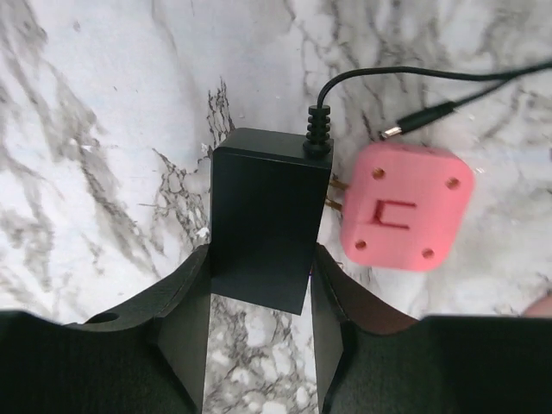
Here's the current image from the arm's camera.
Going straight from the black adapter plug seen at (264, 212) to the pink square socket block seen at (405, 208) covers 77 millimeters.
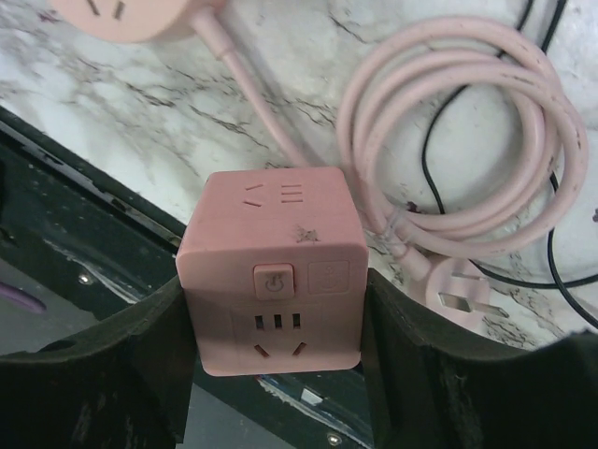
Going straight from the pink cube socket seen at (271, 280) to the surface at (518, 343) covers 163 millimeters.
